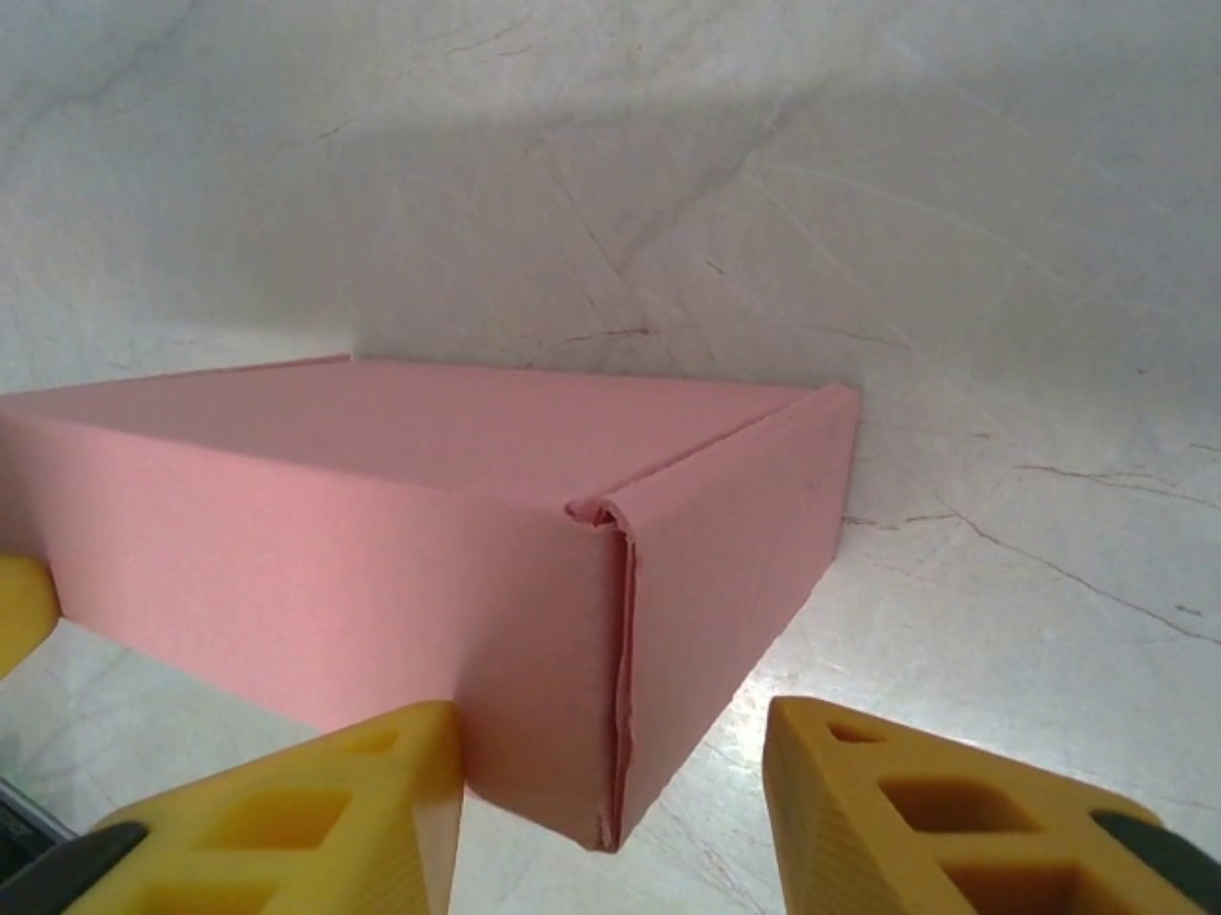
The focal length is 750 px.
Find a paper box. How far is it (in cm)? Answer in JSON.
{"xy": [569, 553], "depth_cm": 7.8}
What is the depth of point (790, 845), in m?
0.082
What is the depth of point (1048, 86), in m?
0.138
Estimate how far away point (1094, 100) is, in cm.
13.5
